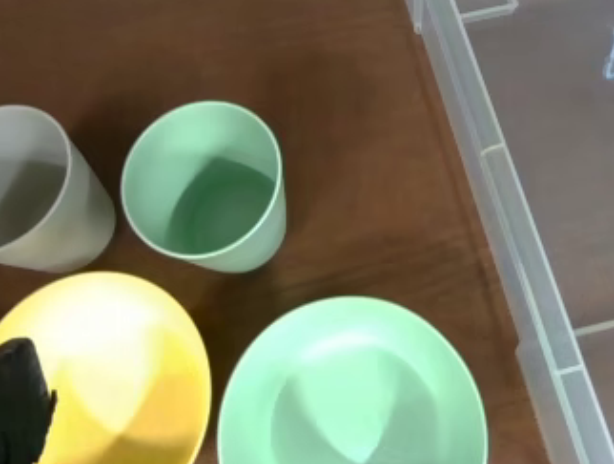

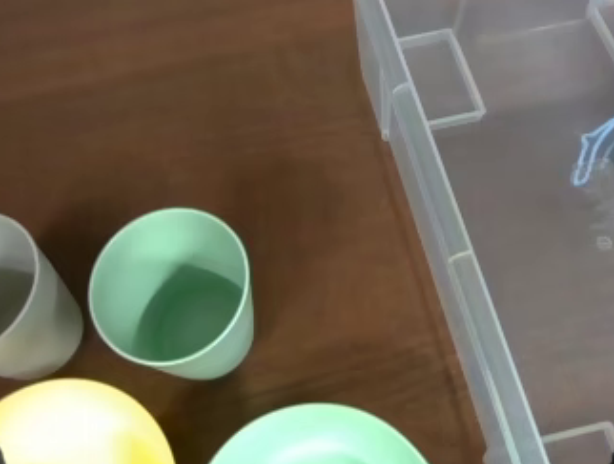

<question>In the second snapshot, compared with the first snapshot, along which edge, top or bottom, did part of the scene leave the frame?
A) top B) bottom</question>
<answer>B)</answer>
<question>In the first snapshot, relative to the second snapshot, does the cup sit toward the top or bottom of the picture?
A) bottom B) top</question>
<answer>B)</answer>
